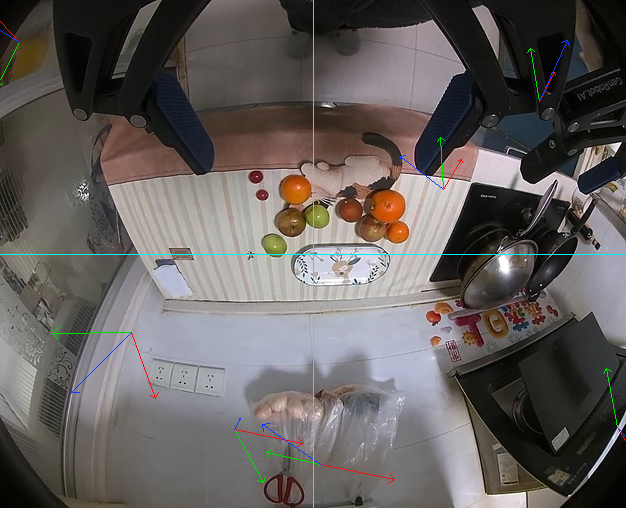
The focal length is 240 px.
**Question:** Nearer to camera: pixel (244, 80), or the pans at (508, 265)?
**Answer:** The pans at (508, 265)

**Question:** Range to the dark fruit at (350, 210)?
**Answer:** 0.544 m

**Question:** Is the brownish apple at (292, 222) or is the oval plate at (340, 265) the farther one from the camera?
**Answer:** The oval plate

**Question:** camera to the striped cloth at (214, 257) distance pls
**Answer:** 0.661 m

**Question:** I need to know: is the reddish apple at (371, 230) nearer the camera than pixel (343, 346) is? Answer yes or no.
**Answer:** Yes

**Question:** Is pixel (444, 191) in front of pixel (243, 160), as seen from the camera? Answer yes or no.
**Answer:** No

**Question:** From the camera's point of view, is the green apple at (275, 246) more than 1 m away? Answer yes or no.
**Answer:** No

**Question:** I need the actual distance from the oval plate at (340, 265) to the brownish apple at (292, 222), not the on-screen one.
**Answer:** 0.238 m

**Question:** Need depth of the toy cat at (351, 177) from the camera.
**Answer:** 0.531 m

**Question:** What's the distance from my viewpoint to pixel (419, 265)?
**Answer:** 0.751 m

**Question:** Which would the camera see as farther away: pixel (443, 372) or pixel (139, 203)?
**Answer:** Pixel (443, 372)

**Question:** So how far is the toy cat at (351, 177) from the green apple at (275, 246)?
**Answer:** 0.251 m

